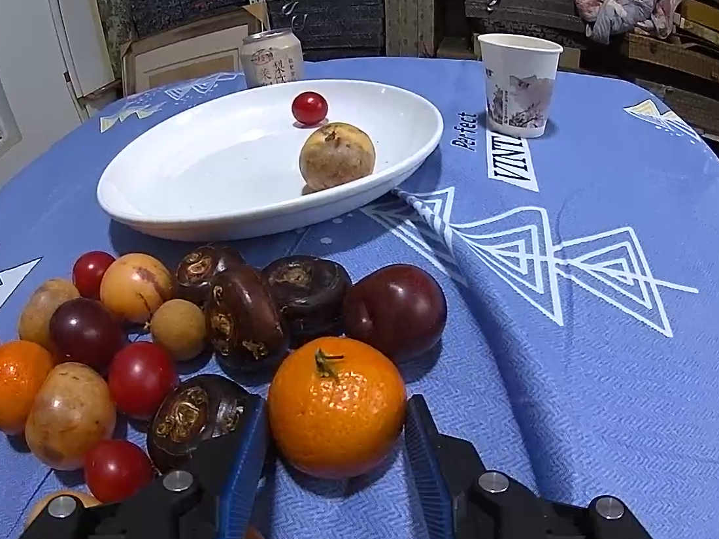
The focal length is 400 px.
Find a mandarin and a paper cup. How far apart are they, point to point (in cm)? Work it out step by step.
Mandarin: pixel (336, 399), depth ~ 11.1 cm
Paper cup: pixel (518, 63), depth ~ 24.9 cm
Gap across the image ~ 25.6 cm
Depth gap = 24.9 - 11.1 = 13.8 cm
Total distance = sqrt(gap across the image**2 + depth gap**2) = sqrt(25.6**2 + 13.8**2) = 29.1 cm
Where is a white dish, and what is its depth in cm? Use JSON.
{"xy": [217, 172], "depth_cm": 28.8}
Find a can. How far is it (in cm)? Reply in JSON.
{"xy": [271, 54], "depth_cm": 34.2}
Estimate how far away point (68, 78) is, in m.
1.089
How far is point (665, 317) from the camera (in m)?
0.150
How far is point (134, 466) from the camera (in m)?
0.119
